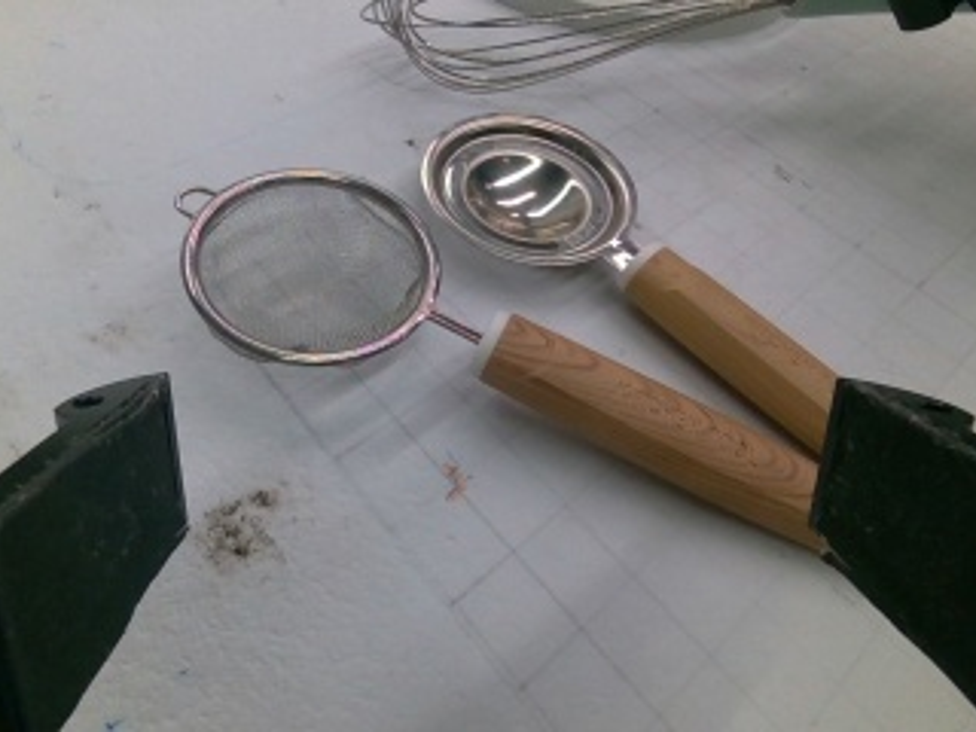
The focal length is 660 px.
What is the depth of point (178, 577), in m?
0.16
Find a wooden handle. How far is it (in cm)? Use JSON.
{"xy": [648, 422], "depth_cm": 16.5}
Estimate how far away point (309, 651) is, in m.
0.15
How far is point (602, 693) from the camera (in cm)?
14.9
